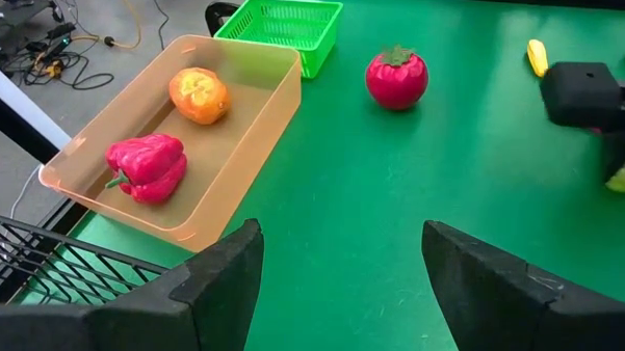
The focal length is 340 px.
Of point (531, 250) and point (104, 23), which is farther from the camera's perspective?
point (104, 23)

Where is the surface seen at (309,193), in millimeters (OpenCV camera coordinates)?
(-3, 19, 356)

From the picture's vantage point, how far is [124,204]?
37.8 centimetres

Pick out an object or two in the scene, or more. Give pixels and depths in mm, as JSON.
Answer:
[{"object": "pink-red pepper", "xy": [145, 167], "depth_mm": 332}]

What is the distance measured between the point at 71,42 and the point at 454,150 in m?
2.90

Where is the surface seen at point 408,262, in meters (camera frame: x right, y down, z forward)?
(0.085, 0.077, 0.300)

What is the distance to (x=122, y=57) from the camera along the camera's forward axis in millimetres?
2172

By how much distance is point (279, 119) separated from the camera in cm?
38.5

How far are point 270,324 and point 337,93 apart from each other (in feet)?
0.94

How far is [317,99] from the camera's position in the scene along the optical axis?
43.9cm

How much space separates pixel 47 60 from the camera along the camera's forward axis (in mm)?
2269

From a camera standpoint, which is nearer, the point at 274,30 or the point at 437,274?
the point at 437,274

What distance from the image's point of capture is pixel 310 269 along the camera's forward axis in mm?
308

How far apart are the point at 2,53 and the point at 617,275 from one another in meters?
3.29

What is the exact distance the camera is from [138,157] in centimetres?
33.2

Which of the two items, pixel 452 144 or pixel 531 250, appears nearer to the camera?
pixel 531 250

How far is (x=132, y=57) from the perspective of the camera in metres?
2.16

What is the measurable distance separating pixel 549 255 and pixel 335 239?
0.19 meters
